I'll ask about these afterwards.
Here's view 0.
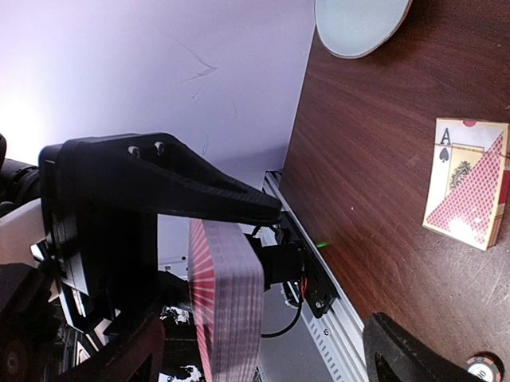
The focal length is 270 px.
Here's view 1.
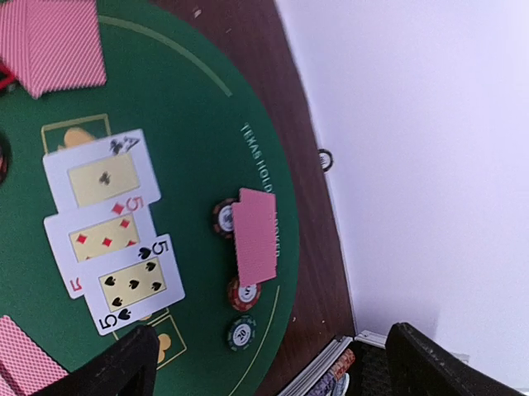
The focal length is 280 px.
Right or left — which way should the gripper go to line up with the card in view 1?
left
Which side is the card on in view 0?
right
